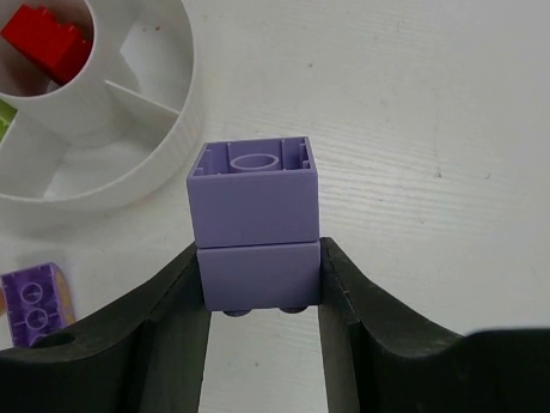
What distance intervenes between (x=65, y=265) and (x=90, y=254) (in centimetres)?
1.8

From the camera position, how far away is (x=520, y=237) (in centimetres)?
34.3

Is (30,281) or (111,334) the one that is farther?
(30,281)

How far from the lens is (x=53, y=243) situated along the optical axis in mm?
319

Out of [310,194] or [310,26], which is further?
[310,26]

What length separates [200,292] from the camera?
0.404 ft

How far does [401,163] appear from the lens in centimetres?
34.3

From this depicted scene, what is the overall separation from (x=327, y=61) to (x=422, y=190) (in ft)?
0.388

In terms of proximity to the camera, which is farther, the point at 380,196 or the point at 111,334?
the point at 380,196

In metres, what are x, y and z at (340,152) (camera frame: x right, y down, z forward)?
(0.047, -0.039, 0.340)

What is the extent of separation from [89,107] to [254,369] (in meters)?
0.195

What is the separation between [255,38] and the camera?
0.345m

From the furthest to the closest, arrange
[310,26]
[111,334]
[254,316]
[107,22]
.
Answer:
[310,26] > [254,316] > [107,22] > [111,334]

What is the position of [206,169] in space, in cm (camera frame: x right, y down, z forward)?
(-1.9, -1.0, 13.1)

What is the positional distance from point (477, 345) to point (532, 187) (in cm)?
36.2

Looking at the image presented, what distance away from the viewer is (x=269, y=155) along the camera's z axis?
0.140 m

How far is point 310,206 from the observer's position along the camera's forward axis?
117mm

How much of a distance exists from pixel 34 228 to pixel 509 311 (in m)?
0.336

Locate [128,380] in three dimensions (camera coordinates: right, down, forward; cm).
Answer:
(-2.0, 2.4, 6.7)

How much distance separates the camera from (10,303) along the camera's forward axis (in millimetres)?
292

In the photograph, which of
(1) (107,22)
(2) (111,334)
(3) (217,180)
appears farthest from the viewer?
(1) (107,22)

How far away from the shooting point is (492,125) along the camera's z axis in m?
0.351

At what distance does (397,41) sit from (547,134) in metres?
0.135
